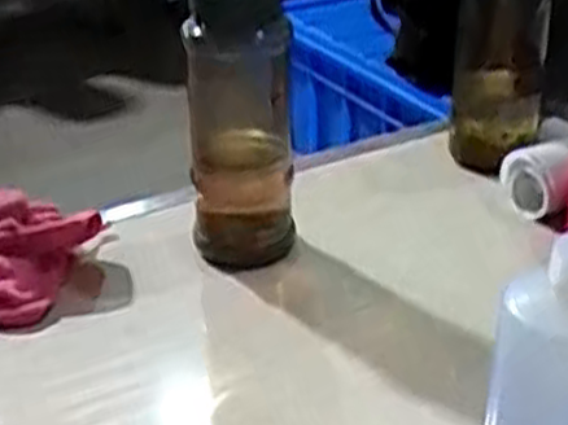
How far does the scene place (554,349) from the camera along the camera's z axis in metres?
0.475

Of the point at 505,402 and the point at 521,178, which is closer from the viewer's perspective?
the point at 505,402

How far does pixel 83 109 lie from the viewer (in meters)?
2.671

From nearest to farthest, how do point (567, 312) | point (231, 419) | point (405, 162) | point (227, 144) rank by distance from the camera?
1. point (567, 312)
2. point (231, 419)
3. point (227, 144)
4. point (405, 162)

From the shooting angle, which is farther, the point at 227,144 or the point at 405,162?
the point at 405,162

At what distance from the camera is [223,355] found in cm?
71.3

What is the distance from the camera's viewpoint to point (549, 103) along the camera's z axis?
0.897 metres

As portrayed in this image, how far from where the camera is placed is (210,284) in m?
0.759

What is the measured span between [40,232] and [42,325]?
0.073 m

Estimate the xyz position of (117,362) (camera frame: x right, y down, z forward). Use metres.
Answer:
(-0.122, 0.110, 0.729)

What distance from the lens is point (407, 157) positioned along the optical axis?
0.926 meters

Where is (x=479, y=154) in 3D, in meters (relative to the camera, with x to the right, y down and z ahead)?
(0.174, -0.051, 0.907)

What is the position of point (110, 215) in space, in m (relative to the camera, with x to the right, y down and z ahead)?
(-0.142, 0.003, 0.823)

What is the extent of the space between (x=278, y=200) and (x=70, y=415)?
0.732 feet

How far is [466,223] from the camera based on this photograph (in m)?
0.898

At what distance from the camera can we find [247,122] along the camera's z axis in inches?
29.78

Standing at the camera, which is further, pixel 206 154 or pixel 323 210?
pixel 323 210

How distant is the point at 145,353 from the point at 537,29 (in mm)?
414

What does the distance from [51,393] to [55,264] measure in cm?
9.5

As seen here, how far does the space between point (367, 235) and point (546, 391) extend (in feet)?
1.227

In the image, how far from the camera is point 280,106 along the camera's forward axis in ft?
2.451

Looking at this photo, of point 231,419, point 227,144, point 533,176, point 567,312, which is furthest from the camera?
point 533,176

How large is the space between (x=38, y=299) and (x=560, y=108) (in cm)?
49.5
